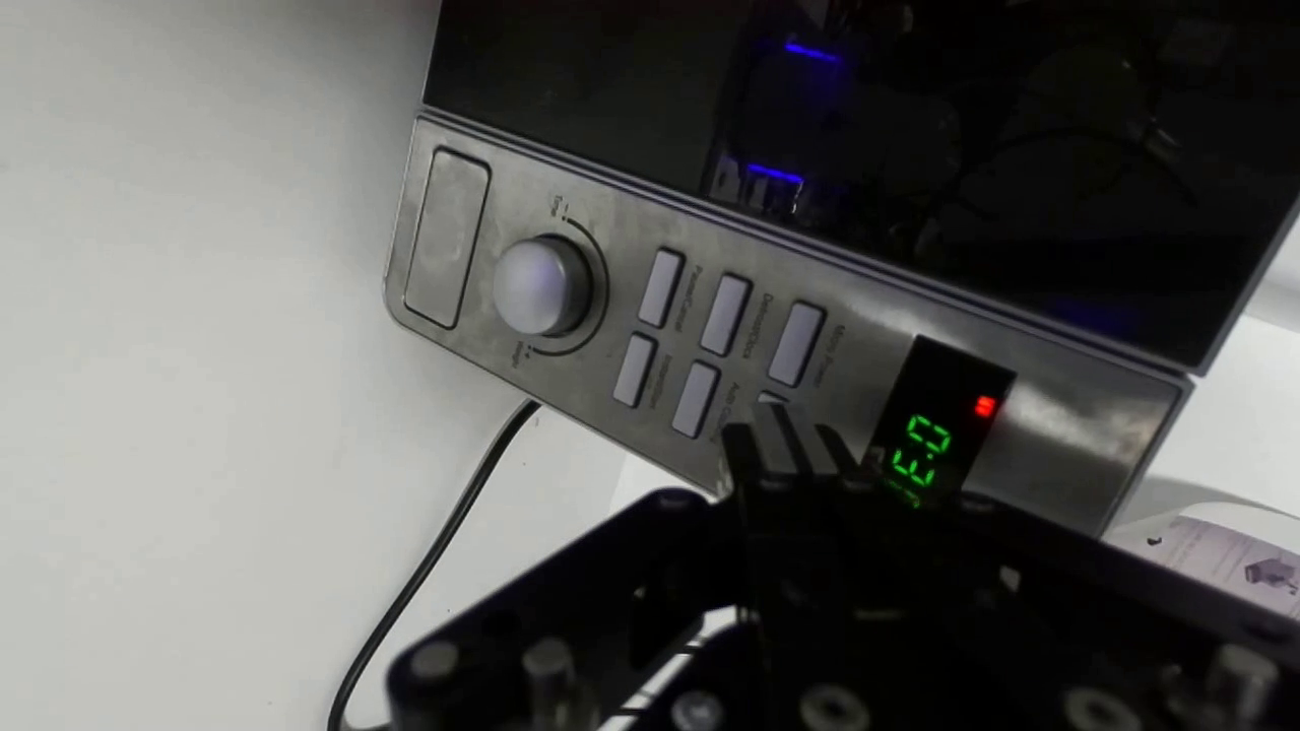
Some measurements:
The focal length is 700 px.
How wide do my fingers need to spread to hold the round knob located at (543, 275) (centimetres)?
3.1 centimetres wide.
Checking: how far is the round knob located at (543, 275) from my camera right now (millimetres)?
Around 211 millimetres.
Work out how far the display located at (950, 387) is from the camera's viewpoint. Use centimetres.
That's 17.1 centimetres.
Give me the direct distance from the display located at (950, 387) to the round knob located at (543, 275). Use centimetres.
About 11.7 centimetres, straight-line.
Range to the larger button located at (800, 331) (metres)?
Roughly 0.186 metres from the viewpoint.
